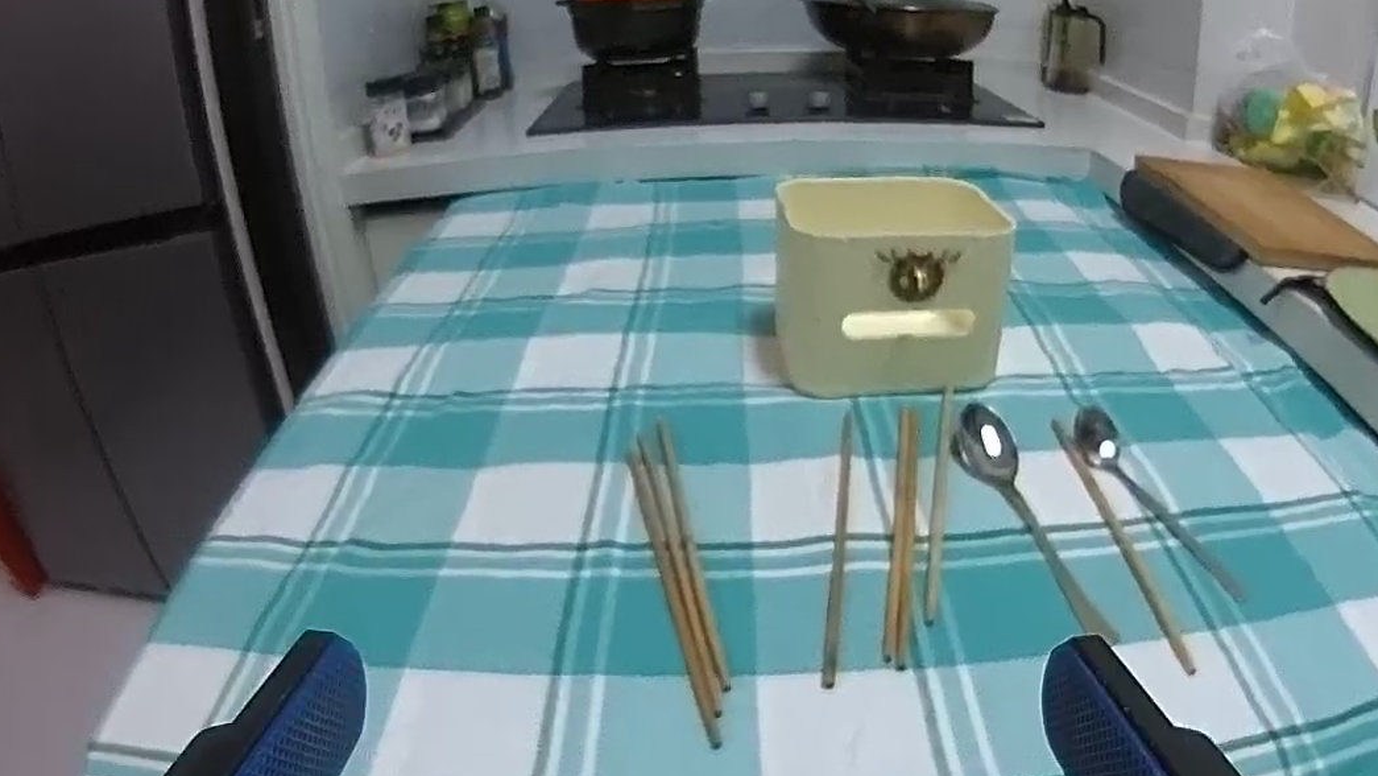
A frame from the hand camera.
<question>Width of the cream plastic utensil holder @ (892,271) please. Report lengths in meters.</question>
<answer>0.163m</answer>
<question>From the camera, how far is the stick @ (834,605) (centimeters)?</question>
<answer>40.4cm</answer>
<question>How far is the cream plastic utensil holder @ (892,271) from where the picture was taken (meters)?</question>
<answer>0.528m</answer>
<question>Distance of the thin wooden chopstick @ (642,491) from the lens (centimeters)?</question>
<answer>49.7cm</answer>
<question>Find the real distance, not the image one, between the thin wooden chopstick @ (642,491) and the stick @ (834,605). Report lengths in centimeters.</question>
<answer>14.7cm</answer>
